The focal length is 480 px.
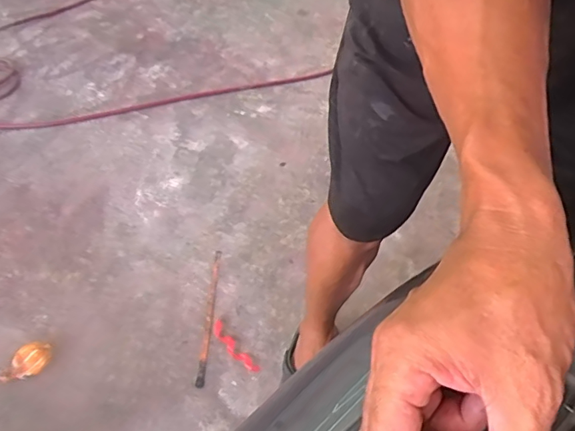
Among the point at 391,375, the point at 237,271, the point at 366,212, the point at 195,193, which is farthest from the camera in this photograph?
the point at 195,193

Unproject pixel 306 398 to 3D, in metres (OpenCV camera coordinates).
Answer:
(0.017, 0.162, 0.428)

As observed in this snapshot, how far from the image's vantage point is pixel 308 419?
421 millimetres

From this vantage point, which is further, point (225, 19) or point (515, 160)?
point (225, 19)

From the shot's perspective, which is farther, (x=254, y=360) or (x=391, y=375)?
(x=254, y=360)

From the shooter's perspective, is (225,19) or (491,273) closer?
(491,273)

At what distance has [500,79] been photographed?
251mm

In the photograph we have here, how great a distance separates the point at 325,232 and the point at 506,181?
17.09 inches

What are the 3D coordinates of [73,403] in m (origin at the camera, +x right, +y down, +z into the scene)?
(-0.431, 0.380, 0.975)

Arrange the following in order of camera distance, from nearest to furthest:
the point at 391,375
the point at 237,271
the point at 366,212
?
the point at 391,375 → the point at 366,212 → the point at 237,271

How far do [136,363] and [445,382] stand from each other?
92.2 centimetres

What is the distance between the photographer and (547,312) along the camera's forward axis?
208mm

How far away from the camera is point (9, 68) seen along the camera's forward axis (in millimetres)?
1767

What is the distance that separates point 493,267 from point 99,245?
1.118 metres

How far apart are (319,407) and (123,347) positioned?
0.731 m

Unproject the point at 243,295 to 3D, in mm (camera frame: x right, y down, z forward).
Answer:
(-98, 179, 1079)

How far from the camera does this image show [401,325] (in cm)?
22.3

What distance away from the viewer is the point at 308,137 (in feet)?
4.467

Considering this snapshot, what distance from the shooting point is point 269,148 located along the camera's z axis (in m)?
1.356

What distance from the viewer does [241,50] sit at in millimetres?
1689

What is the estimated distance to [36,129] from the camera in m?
1.482

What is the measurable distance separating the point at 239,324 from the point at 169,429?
0.241 metres

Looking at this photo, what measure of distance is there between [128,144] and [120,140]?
0.034 metres
